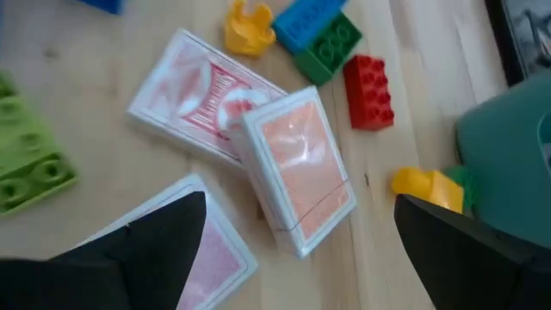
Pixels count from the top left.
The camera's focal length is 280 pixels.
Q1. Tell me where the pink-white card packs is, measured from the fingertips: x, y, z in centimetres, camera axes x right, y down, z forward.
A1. (0.2, -0.9, 5.6)

